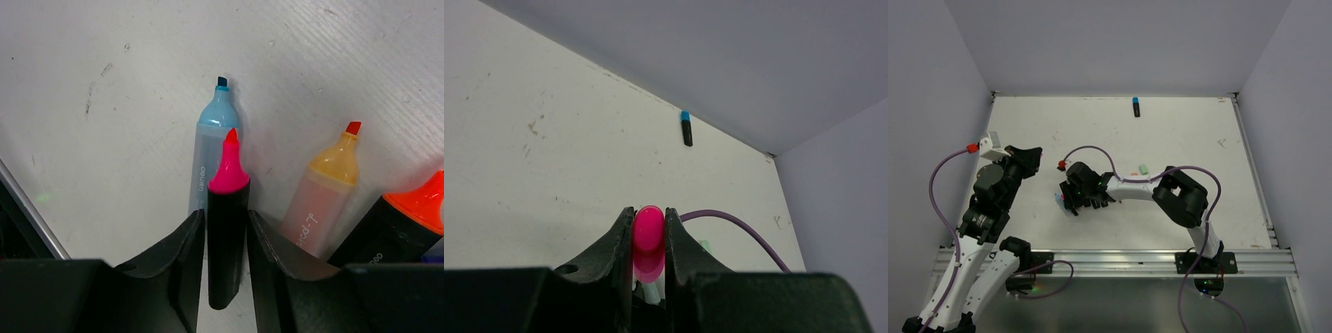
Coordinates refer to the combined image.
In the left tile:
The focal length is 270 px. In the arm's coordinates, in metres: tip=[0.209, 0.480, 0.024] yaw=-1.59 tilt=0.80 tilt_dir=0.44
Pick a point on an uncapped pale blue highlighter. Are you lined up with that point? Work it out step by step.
Uncapped pale blue highlighter: pixel (208, 149)
Where the gripper would land, going straight down: (224, 203)
Offset right in the picture ≈ -0.008 m
Offset up in the picture ≈ 0.030 m
Picture right, in the arm's axes = (cos(yaw), sin(yaw)) = (cos(-1.59), sin(-1.59)) = (-0.019, -1.000)
Picture up, in the arm's axes = (-sin(yaw), cos(yaw)) = (1.000, -0.019)
Move = offset right · picture right + offset up · picture up = -0.008 · (-0.019, -1.000) + 0.030 · (1.000, -0.019) = (0.030, 0.007) m
New position = tip + move = (0.209, 0.480) + (0.030, 0.007) = (0.239, 0.487) m
Length of the move = √(0.030² + 0.007²) = 0.031 m
Lined up (within 0.02 m)? 0.031 ≥ 0.02, so no
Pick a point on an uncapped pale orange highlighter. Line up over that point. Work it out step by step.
Uncapped pale orange highlighter: pixel (324, 194)
Where the gripper would land, going straight down: (224, 203)
Offset right in the picture ≈ 0.052 m
Offset up in the picture ≈ 0.012 m
Picture right, in the arm's axes = (cos(yaw), sin(yaw)) = (cos(-1.59), sin(-1.59)) = (-0.019, -1.000)
Picture up, in the arm's axes = (-sin(yaw), cos(yaw)) = (1.000, -0.019)
Move = offset right · picture right + offset up · picture up = 0.052 · (-0.019, -1.000) + 0.012 · (1.000, -0.019) = (0.011, -0.052) m
New position = tip + move = (0.209, 0.480) + (0.011, -0.052) = (0.220, 0.428) m
Length of the move = √(0.011² + (-0.052)²) = 0.053 m
Lined up already (within 0.02 m)? 0.053 ≥ 0.02, so no
